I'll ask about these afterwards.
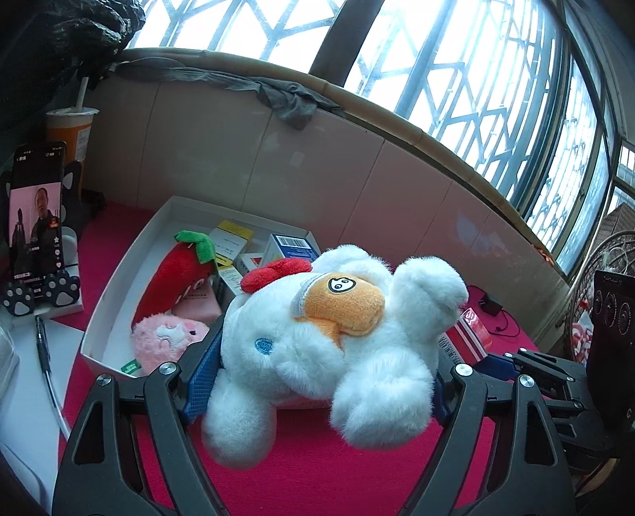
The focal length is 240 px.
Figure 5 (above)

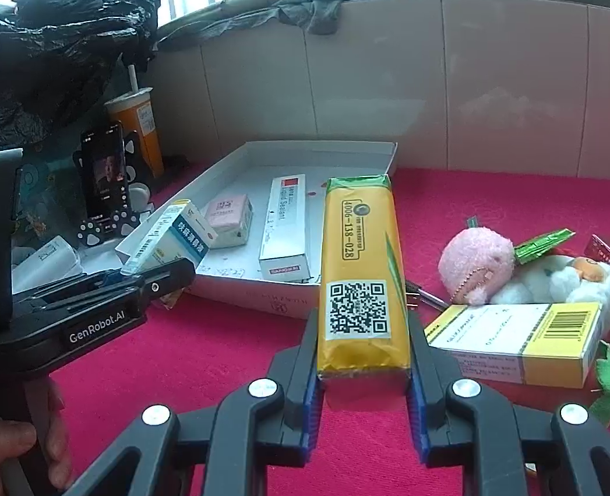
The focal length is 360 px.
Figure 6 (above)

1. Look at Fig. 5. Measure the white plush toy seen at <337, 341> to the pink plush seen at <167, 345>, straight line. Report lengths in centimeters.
about 14.8 cm
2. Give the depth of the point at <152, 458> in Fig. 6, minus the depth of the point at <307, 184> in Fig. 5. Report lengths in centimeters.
-34.6 cm
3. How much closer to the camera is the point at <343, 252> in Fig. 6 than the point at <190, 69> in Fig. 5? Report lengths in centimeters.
14.5 cm
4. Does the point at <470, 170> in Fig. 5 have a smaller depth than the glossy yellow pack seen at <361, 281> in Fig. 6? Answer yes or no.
no
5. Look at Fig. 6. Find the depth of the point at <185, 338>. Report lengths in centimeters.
about 29.8 cm
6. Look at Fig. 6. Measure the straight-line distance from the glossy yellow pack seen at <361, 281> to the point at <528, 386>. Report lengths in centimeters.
about 13.2 cm
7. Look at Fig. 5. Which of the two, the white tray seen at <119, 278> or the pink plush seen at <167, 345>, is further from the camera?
the white tray
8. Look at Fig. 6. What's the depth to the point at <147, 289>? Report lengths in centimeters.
about 19.6 cm
